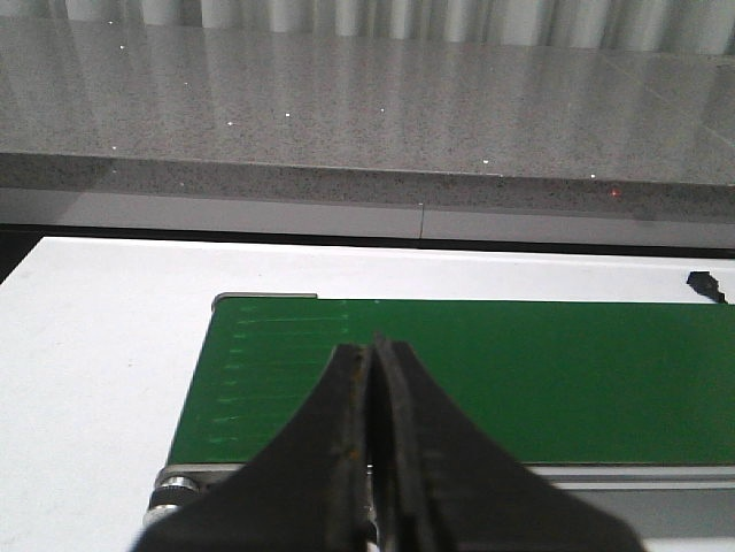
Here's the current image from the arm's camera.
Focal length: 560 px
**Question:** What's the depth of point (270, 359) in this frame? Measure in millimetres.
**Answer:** 383 millimetres, roughly.

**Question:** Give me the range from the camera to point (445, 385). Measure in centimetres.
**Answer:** About 37.3 centimetres from the camera.

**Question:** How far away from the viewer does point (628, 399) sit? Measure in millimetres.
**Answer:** Point (628, 399) sits about 368 millimetres away.

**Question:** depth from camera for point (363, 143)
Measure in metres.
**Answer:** The camera is 0.644 metres from point (363, 143).

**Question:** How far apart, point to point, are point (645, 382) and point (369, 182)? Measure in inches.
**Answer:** Roughly 12.7 inches.

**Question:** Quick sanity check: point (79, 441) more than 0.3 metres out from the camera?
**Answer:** Yep

